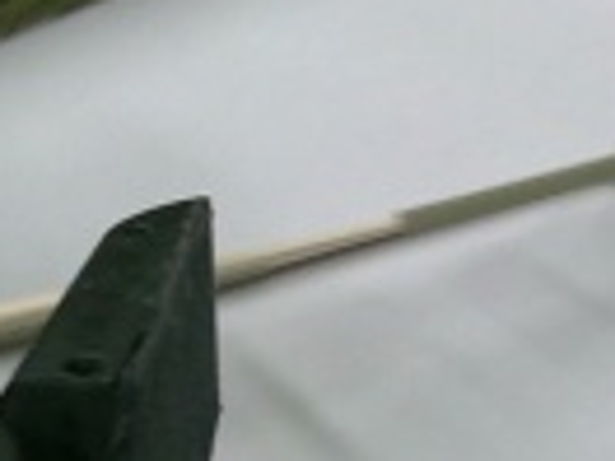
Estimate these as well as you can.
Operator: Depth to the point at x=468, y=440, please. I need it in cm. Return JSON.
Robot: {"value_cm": 26.1}
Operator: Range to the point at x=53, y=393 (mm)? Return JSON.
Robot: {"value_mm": 72}
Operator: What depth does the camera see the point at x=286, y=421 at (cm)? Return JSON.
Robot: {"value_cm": 27.1}
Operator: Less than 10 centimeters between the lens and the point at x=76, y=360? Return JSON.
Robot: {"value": true}
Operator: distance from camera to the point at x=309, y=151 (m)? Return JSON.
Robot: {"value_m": 0.359}
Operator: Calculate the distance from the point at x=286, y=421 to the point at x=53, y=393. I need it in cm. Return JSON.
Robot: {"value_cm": 20.3}
